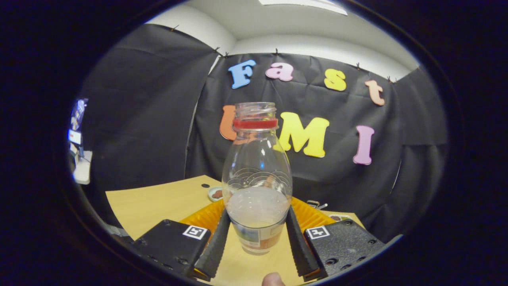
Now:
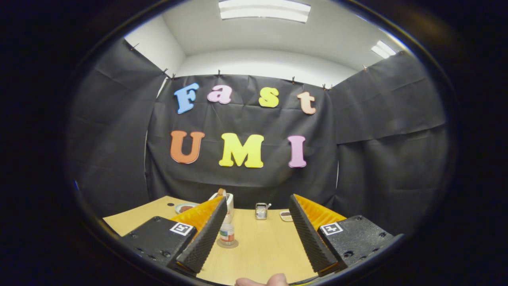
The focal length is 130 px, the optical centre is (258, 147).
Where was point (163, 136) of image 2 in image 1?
[213, 110]
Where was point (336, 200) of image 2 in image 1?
[384, 209]
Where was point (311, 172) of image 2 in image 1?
[372, 173]
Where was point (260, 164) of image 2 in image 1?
[321, 153]
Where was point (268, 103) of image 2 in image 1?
[335, 85]
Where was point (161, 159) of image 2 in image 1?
[208, 134]
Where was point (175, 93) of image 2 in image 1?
[229, 69]
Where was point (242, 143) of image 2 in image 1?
[303, 126]
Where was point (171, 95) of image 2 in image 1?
[225, 71]
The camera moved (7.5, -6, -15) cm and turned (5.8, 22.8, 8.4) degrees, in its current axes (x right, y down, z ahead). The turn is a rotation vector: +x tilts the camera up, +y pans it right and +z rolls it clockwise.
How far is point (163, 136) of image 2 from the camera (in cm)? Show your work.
In image 1: (213, 110)
Lens distortion: too large to triangulate
Estimated depth ≈ 101.8 cm
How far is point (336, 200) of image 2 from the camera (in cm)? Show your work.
In image 1: (384, 209)
Lens distortion: too large to triangulate
Estimated depth ≈ 96.3 cm
